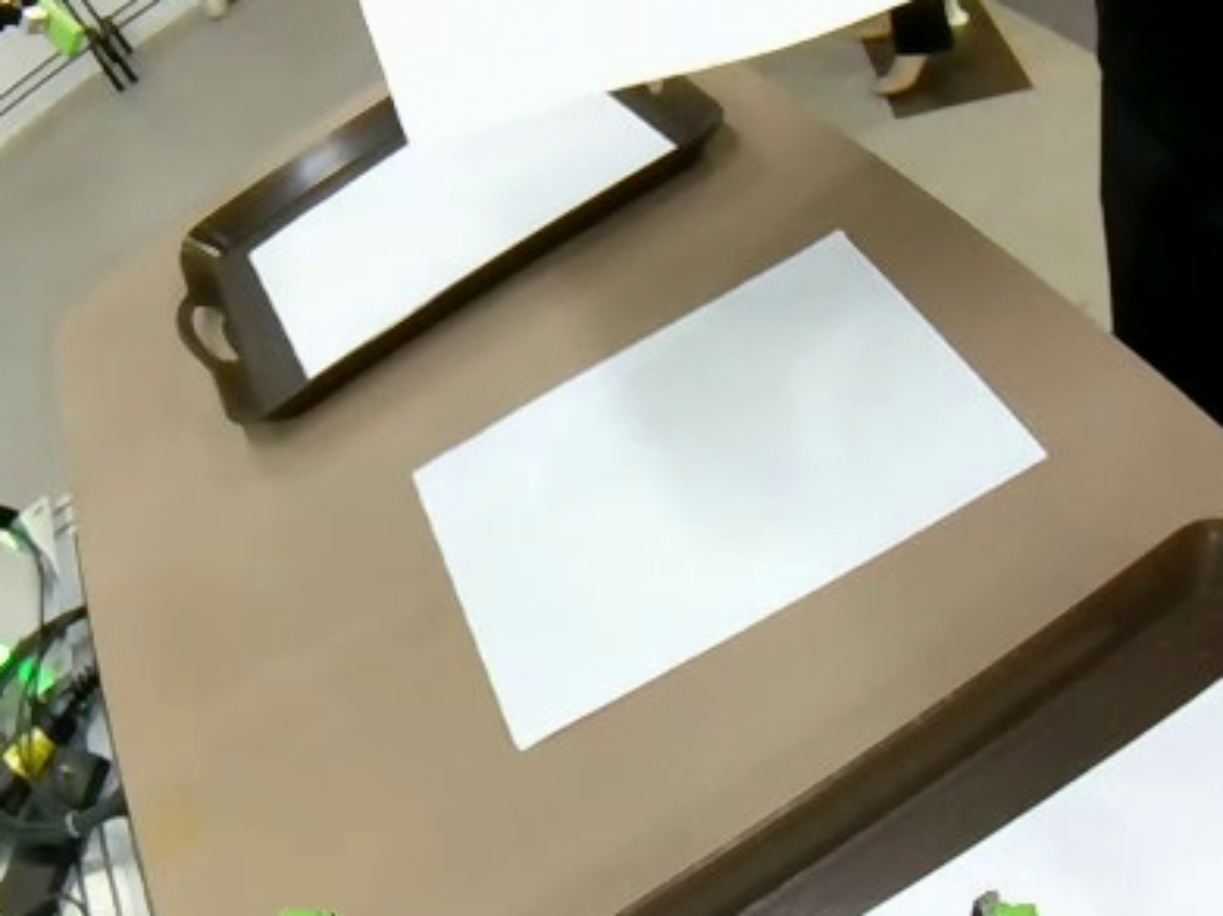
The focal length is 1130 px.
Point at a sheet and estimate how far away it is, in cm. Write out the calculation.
Location: (764, 445)
Endpoints: (466, 611), (945, 345)
Size in the image = sqrt((945 - 466)^2 + (611 - 345)^2) = 548 px
Physical size: about 29.4 cm
Depth = focal length * physical size / size in the image = 1130 * 29.4 / 548 = 60.6 cm
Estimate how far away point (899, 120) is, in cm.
199.4
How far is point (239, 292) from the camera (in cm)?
82.9
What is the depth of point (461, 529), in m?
0.63
